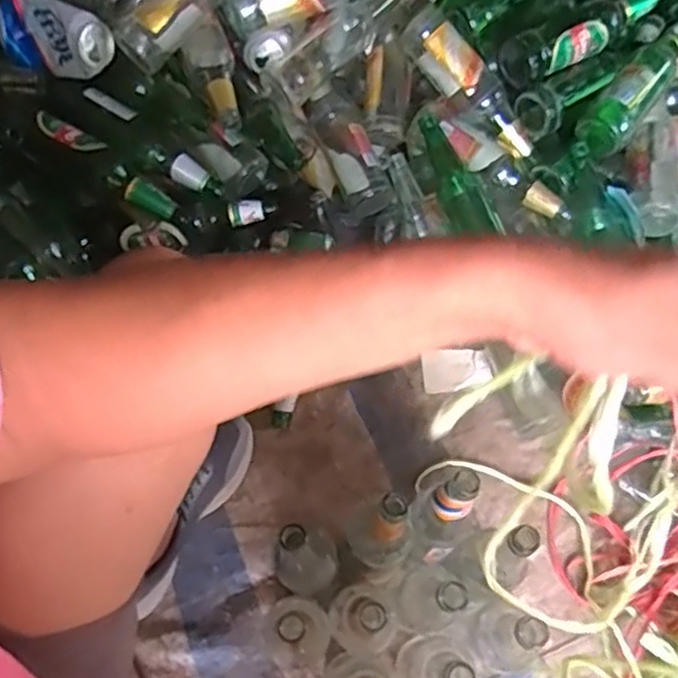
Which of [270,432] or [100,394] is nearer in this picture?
[100,394]

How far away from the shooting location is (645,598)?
793 mm

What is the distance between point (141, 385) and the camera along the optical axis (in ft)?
1.04

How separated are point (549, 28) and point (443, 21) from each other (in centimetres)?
14.6

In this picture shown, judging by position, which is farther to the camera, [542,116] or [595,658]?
[542,116]

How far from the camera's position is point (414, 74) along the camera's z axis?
1026 mm

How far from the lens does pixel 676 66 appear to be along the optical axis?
37.16 inches

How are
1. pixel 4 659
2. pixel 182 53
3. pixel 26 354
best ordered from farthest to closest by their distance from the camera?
pixel 182 53, pixel 4 659, pixel 26 354

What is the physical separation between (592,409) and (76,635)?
34.7 centimetres

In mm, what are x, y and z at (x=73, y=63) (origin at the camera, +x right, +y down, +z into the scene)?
(-342, -354, 890)

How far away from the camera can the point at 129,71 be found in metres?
0.90

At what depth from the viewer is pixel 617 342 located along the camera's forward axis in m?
0.31

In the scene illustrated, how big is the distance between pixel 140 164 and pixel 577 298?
2.546 feet

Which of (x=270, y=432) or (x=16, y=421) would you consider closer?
(x=16, y=421)

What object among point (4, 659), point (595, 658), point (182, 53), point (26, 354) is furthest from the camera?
point (182, 53)

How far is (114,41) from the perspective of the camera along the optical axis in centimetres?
87.1

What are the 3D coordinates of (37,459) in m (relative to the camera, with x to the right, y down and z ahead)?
(-0.149, 0.060, 0.337)

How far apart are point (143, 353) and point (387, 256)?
0.397 feet

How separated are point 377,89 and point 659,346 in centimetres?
78.8

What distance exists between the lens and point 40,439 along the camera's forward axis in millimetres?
326

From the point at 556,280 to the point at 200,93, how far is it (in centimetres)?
79.5

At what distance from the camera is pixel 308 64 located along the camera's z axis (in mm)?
988

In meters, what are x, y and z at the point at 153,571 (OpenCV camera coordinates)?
(-0.211, 0.265, 0.770)
